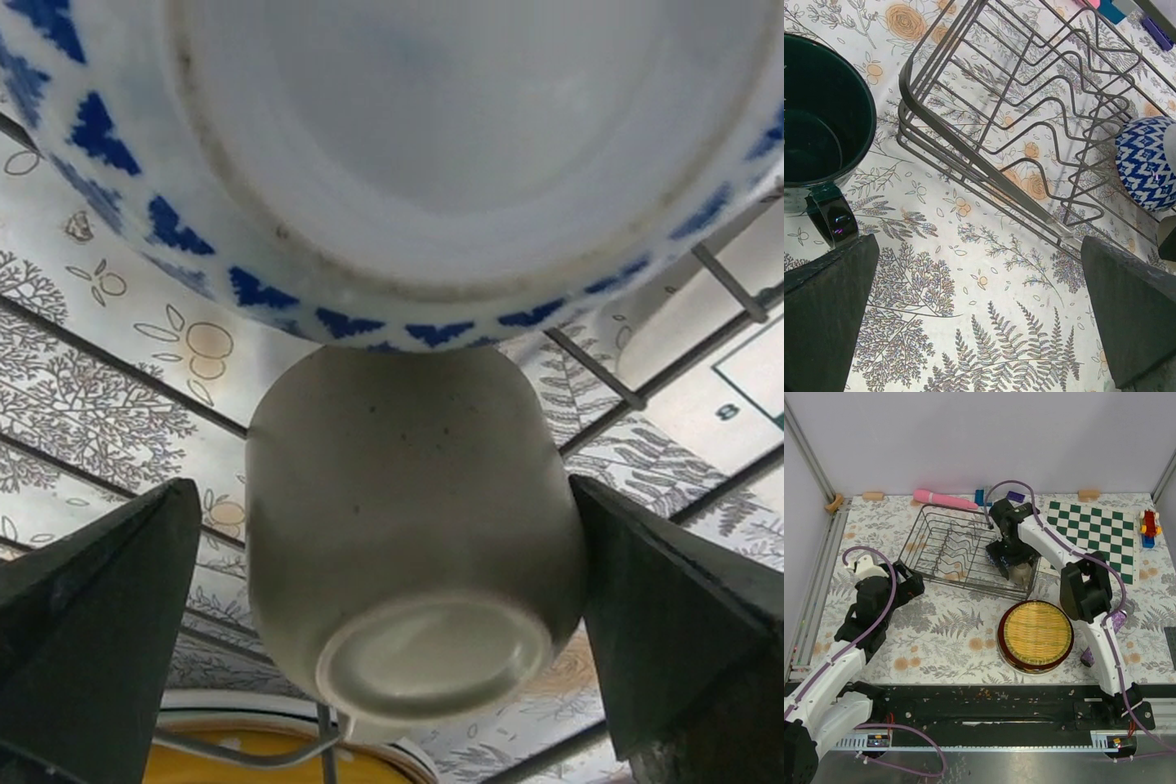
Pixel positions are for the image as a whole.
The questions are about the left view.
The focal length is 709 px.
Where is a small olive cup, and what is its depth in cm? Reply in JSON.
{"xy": [412, 540], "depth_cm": 10.1}
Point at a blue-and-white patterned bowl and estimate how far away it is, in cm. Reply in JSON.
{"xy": [421, 148], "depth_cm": 6.4}
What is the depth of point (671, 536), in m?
0.102
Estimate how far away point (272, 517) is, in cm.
11.3
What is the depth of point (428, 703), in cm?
11.5
